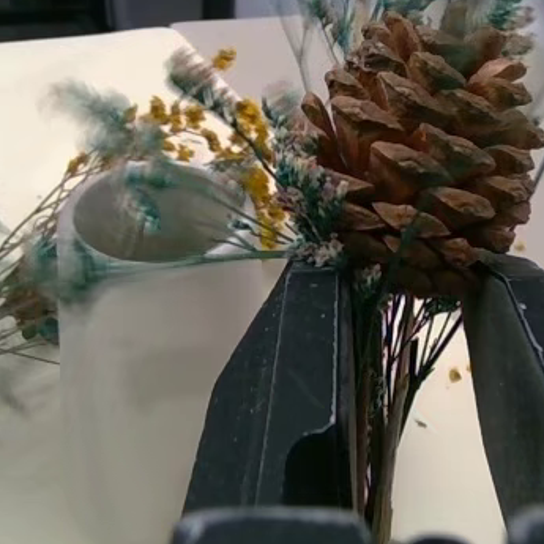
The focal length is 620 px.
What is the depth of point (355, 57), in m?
0.095
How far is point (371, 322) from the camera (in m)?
0.089
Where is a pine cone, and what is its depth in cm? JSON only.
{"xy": [428, 139], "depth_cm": 8.4}
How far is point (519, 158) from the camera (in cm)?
8.8
